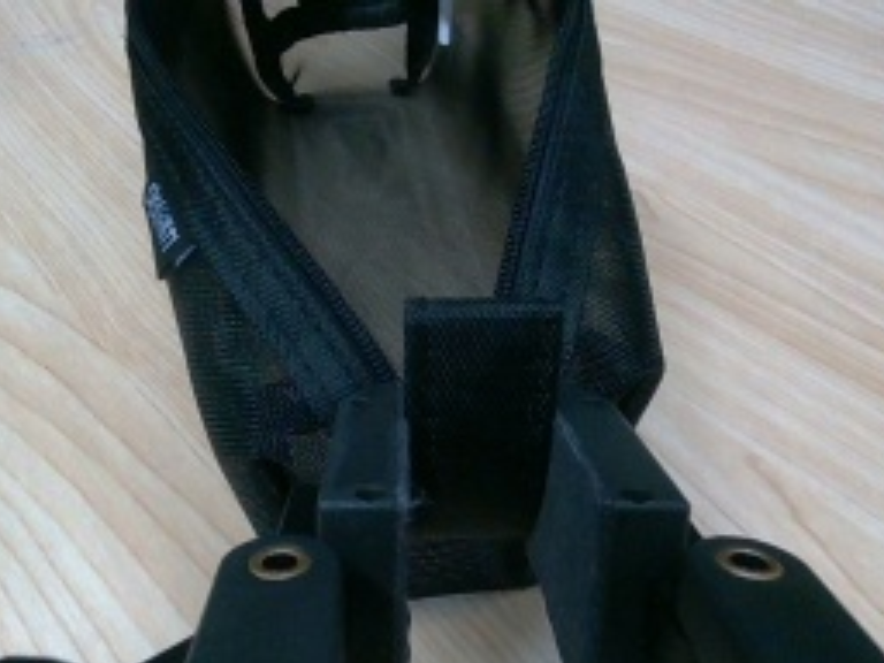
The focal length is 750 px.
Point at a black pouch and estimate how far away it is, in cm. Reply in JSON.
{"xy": [395, 219], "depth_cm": 22.5}
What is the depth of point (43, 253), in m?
0.223
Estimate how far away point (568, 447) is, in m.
0.087
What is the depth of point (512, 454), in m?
0.093
